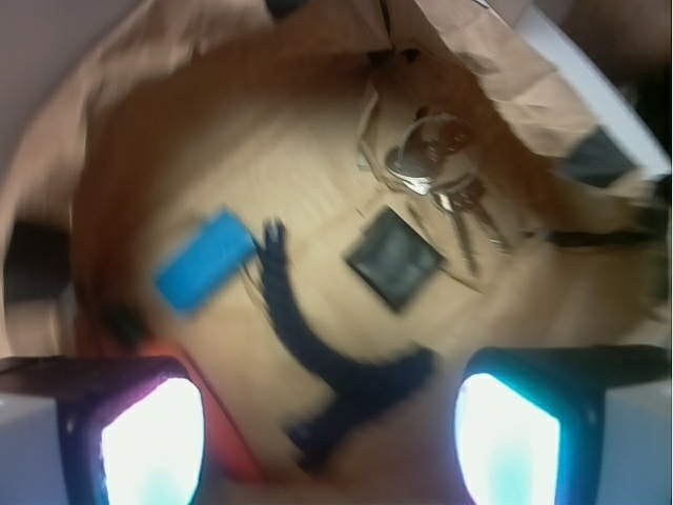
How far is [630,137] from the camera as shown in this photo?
29.1 centimetres

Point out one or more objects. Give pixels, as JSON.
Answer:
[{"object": "navy rope", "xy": [327, 357]}, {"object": "blue block", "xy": [203, 261]}]

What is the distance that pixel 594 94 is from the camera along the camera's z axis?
29.6 centimetres

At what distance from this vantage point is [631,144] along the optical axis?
0.291 metres
